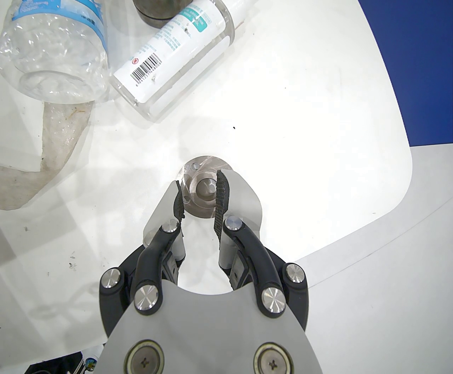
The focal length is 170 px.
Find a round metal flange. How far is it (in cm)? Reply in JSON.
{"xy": [197, 177], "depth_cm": 14.9}
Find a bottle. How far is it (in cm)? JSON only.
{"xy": [199, 34], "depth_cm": 11.1}
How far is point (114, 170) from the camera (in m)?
0.15
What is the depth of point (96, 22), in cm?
10.4
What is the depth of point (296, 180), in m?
0.16
